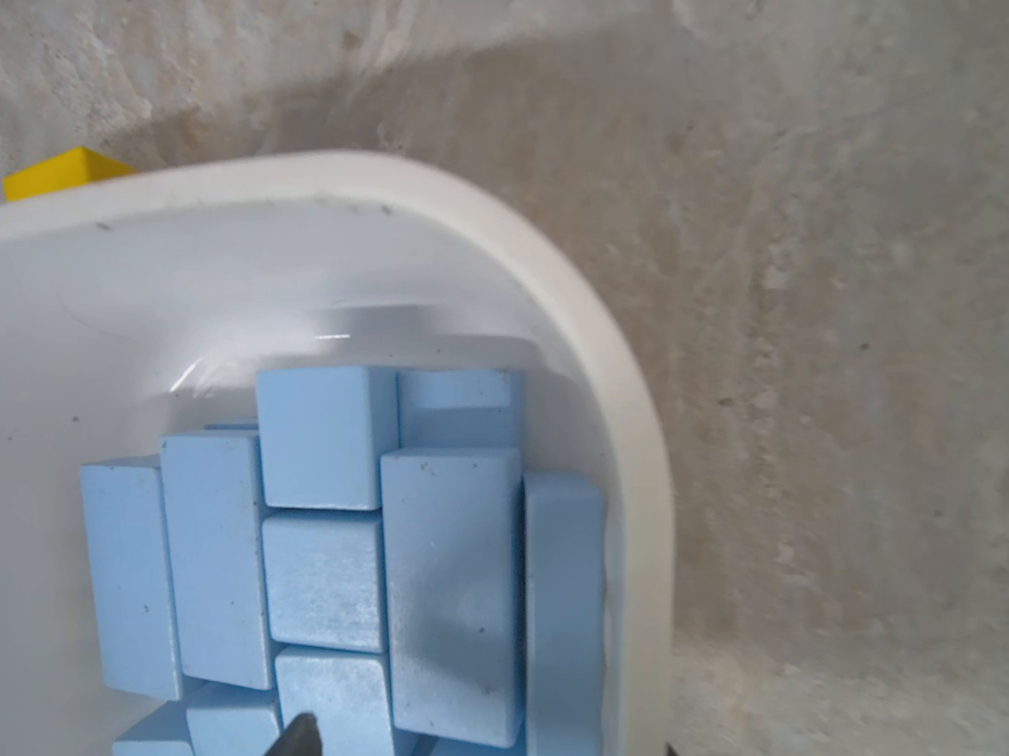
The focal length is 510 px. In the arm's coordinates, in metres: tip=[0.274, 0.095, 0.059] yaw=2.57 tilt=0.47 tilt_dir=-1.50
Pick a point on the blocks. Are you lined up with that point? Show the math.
Blocks: pixel (327, 530)
Where the gripper would land: (486, 701)
Offset right in the image ≈ -0.036 m
Offset up in the image ≈ 0.032 m
Image right, in the arm's axes = (cos(yaw), sin(yaw)) = (cos(2.57), sin(2.57)) = (-0.841, 0.541)
Image up, in the arm's axes = (-sin(yaw), cos(yaw)) = (-0.541, -0.841)
Move = offset right · image right + offset up · image up = -0.036 · (-0.841, 0.541) + 0.032 · (-0.541, -0.841) = (0.013, -0.046) m
New position = tip + move = (0.274, 0.095) + (0.013, -0.046) = (0.287, 0.049) m
Distance to move = √(0.013² + (-0.046)²) = 0.048 m
Lined up (within 0.02 m)? 0.048 ≥ 0.02, so no
